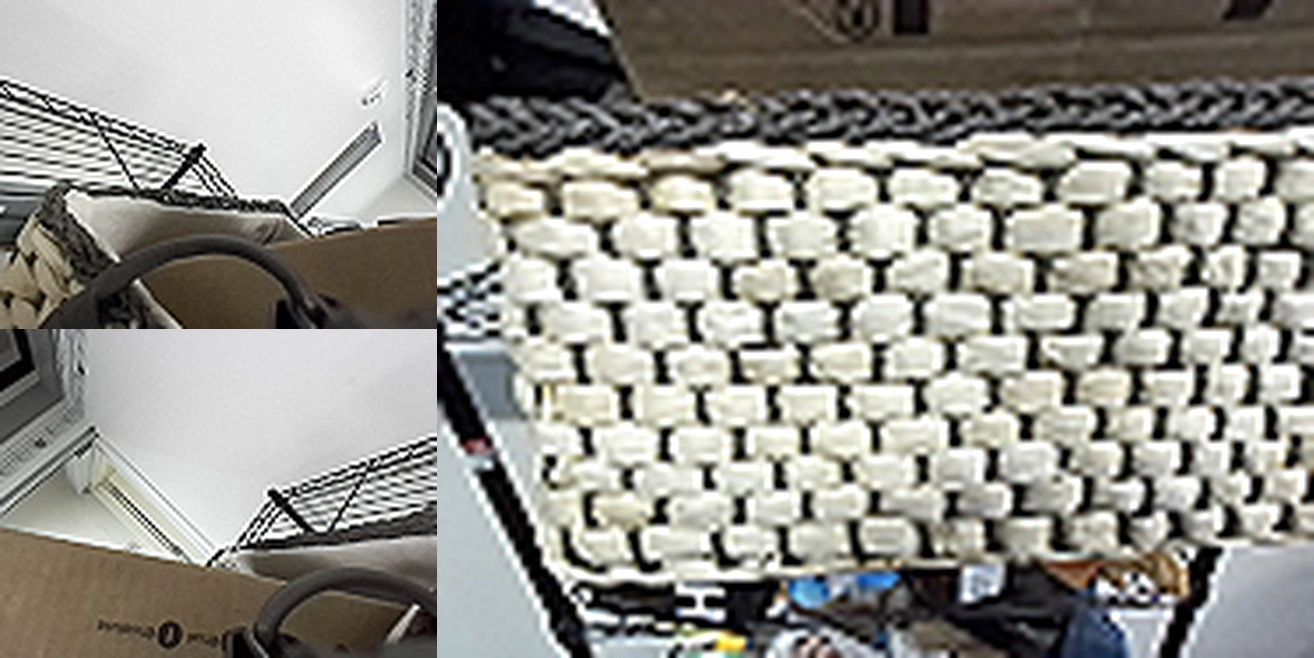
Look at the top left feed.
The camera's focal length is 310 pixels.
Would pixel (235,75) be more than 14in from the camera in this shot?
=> yes
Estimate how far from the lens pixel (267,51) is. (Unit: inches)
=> 30.8in
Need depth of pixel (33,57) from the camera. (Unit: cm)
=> 49.3cm
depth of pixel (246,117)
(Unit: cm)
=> 92.6cm
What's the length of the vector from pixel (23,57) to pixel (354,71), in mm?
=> 1035mm
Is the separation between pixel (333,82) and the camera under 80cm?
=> no
